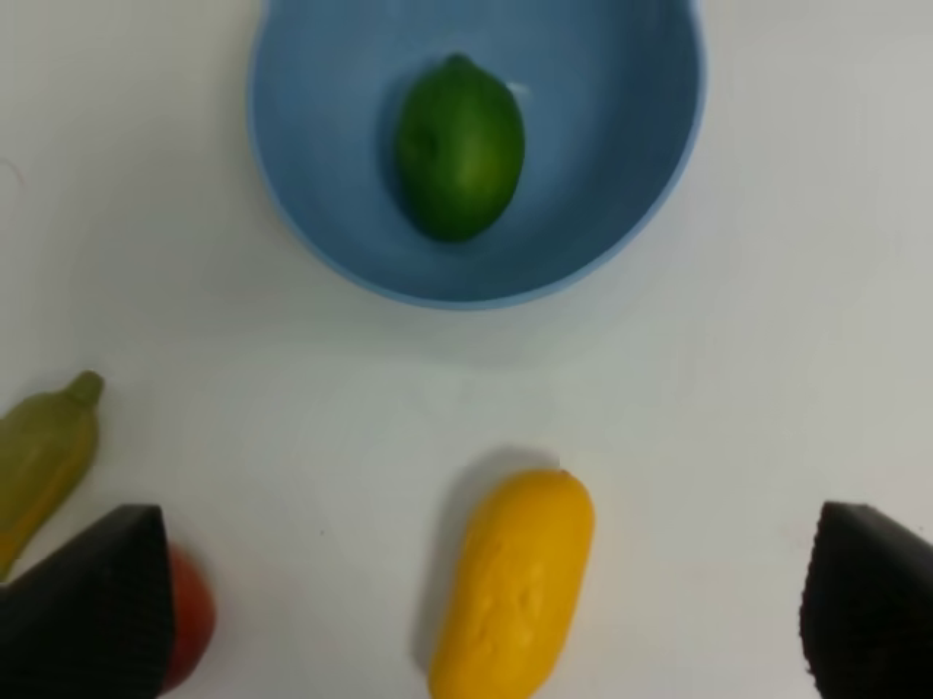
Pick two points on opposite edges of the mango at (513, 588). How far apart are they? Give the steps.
Physical size ≈ 5.4 cm
Edges: (455, 572), (576, 606)
Size in the image = √((576 − 455)² + (606 − 572)²) = 126 px
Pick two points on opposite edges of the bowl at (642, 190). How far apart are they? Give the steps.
Physical size ≈ 17.5 cm
Edges: (255, 154), (690, 154)
Size in the image = 690 − 255 = 435 px
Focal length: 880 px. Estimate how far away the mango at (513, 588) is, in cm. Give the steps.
Distance = focal length × physical size ÷ size in the image = 880 × 5.4 ÷ 126 = 37.7 cm
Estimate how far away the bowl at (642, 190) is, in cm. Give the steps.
Distance = focal length × physical size ÷ size in the image = 880 × 17.5 ÷ 435 = 35.4 cm
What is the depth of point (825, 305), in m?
0.42
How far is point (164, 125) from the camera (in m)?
0.47
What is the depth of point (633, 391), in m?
0.42
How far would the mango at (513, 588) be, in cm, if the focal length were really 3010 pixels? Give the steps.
Distance = focal length × physical size ÷ size in the image = 3010 × 5.4 ÷ 126 = 129.0 cm
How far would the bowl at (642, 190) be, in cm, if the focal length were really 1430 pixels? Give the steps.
Distance = focal length × physical size ÷ size in the image = 1430 × 17.5 ÷ 435 = 57.5 cm
